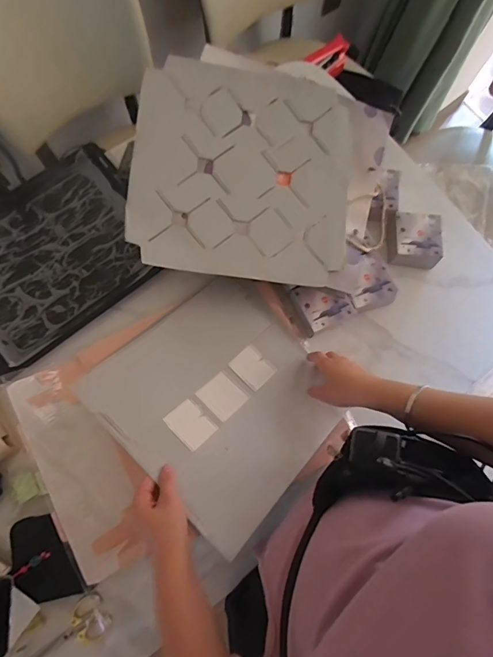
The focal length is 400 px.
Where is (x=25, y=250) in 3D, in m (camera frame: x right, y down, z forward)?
(-0.402, -0.143, 0.726)

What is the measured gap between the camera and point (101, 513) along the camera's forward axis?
606 mm

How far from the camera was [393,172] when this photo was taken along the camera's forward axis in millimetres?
743

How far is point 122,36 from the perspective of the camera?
36.82 inches

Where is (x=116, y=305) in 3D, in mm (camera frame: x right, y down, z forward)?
(-234, -41, 716)

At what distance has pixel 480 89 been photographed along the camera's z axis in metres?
1.657

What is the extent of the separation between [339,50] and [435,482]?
47.71 inches

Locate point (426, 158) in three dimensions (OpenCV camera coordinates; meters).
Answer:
(0.510, -0.481, 1.128)

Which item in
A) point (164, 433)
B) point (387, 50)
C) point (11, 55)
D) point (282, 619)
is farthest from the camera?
point (387, 50)

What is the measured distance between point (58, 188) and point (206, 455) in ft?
1.886

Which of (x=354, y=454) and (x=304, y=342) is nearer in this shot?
(x=354, y=454)

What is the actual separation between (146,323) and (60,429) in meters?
0.214

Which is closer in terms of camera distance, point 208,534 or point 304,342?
point 208,534

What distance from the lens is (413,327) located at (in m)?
0.712

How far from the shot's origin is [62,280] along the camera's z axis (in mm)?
718

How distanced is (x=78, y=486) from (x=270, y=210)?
52.9cm

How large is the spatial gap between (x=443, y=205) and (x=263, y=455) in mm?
564

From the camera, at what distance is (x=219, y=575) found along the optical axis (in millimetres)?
606

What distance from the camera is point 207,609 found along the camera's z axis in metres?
0.417

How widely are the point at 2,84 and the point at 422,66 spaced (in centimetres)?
146.9

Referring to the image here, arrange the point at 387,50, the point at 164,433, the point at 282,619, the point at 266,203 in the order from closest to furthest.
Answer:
the point at 282,619 → the point at 164,433 → the point at 266,203 → the point at 387,50

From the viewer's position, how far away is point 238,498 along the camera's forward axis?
548 millimetres

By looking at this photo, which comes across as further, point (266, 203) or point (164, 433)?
point (266, 203)
